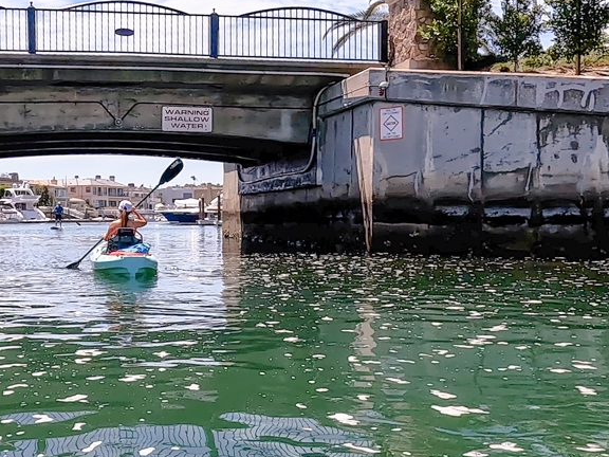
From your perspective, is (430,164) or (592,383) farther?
(430,164)

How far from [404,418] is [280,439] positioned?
1.00m

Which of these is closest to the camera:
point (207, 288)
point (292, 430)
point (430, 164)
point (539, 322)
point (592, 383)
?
point (292, 430)

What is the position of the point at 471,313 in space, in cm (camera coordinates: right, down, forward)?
(207, 109, 1066)

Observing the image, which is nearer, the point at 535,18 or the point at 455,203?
the point at 455,203

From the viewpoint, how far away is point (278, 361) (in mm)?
7488

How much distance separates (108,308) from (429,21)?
1715 cm

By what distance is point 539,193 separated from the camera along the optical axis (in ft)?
64.1

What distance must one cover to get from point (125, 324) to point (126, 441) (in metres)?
4.97

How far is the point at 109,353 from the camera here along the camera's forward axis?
764 cm

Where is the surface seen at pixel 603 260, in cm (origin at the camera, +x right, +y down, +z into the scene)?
(656, 73, 1919)

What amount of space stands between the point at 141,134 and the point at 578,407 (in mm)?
19292

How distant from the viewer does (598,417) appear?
19.1 feet

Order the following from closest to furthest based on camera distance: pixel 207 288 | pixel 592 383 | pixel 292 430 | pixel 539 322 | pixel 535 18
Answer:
1. pixel 292 430
2. pixel 592 383
3. pixel 539 322
4. pixel 207 288
5. pixel 535 18

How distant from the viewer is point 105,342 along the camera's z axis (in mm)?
8328

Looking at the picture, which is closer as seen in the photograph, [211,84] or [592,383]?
[592,383]

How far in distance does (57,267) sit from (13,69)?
16.6ft

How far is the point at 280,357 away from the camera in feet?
25.2

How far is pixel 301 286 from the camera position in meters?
13.9

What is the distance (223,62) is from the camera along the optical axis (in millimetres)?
20754

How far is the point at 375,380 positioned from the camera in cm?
678

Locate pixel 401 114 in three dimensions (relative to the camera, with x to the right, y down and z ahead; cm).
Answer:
(220, -267, 1946)

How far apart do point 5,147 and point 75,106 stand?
706cm
